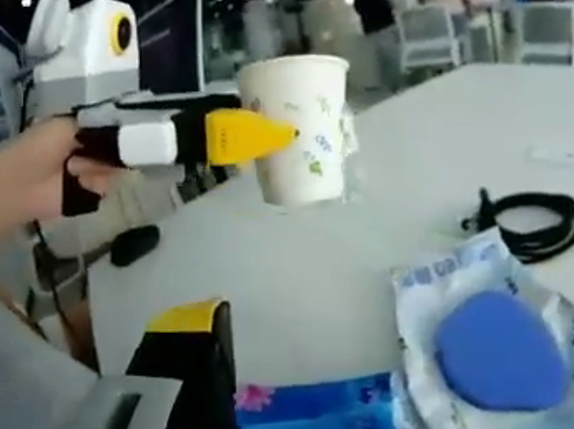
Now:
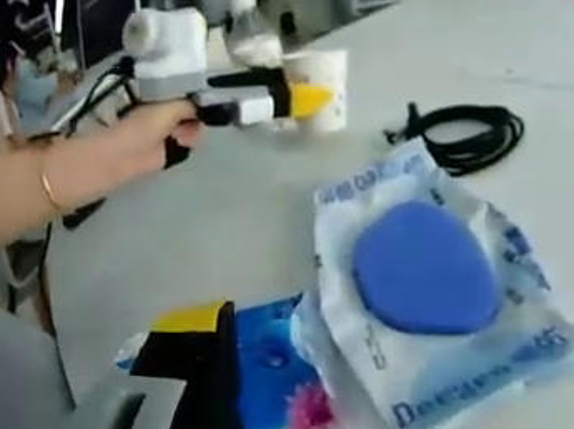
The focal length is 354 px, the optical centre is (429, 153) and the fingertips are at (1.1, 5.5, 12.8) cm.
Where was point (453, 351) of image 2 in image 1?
[529, 425]
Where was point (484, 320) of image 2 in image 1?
[556, 398]
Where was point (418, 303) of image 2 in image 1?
[497, 382]
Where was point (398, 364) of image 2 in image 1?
out of view
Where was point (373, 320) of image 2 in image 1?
[456, 398]
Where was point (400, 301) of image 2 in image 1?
[480, 380]
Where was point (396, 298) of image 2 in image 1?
[477, 377]
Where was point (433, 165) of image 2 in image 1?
[507, 253]
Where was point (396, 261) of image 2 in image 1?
[477, 345]
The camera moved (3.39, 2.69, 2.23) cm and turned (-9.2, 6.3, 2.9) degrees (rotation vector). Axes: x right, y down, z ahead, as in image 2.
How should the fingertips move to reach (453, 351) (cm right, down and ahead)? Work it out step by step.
Match in image 1: (529, 425)
Lens distortion: too large to triangulate
Depth by eye ≈ 15.8 cm
Right of the camera ≈ 1.2 cm
Down from the camera ≈ 10.0 cm
From the fingertips = (right, down, depth) − fingertips = (1.2, 10.0, 15.8) − (1.1, 5.5, 12.8) = (0.1, 4.5, 3.0) cm
Between the fingers? no
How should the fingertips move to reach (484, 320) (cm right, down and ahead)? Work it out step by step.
Match in image 1: (556, 398)
Lens distortion: too large to triangulate
Depth by eye ≈ 16.8 cm
Right of the camera ≈ 2.9 cm
Down from the camera ≈ 8.7 cm
From the fingertips = (right, down, depth) − fingertips = (2.9, 8.7, 16.8) − (1.1, 5.5, 12.8) = (1.8, 3.2, 4.0) cm
Between the fingers? no
